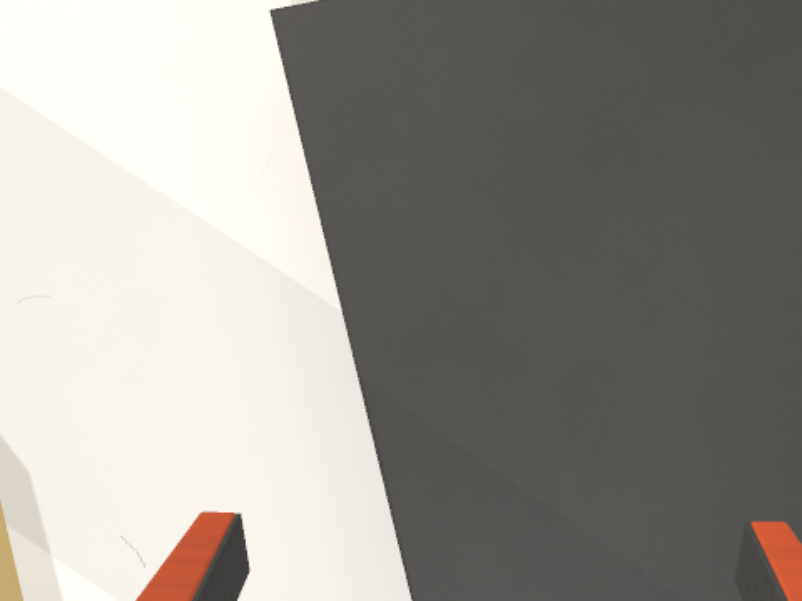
Wrist image vertical direction from the gripper axis for the box near (654, 294) ... Up.
TCP correction for the point at (413, 49) ... 1.6 cm to the left, 5.8 cm up.
gripper-frame up/down to the point at (664, 595) ... 4.6 cm down.
the box near (654, 294) sideways correction ... 3.3 cm to the right.
hand lateral shift for the point at (380, 525) ... 3.0 cm to the left.
sideways alignment to the point at (664, 595) ... 3.6 cm to the right.
